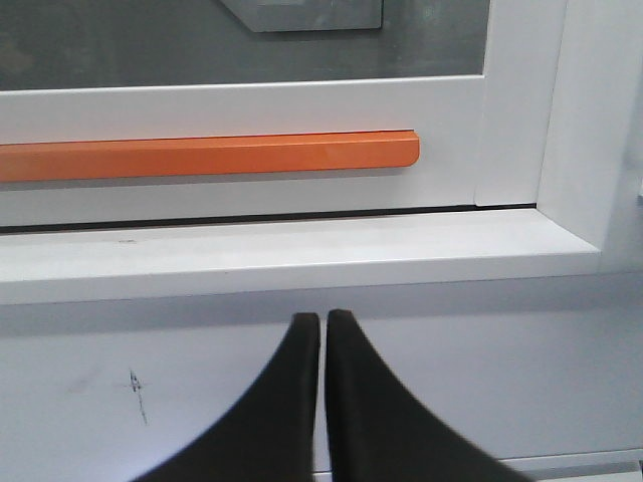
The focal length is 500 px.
Depth estimate for the white side post at (573, 121), please. A rough figure will do. 37 centimeters
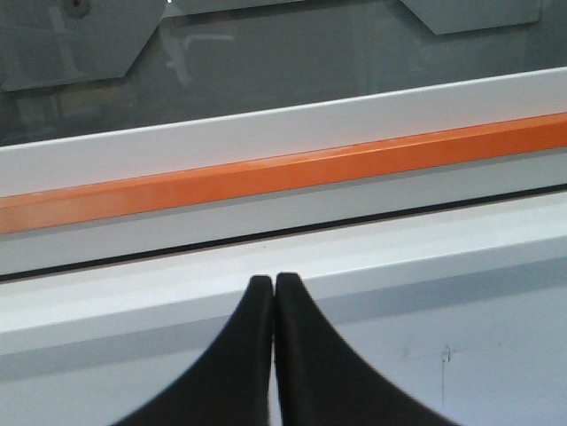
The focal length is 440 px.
Depth estimate for point (392, 283), please. A rough figure will do. 32 centimeters
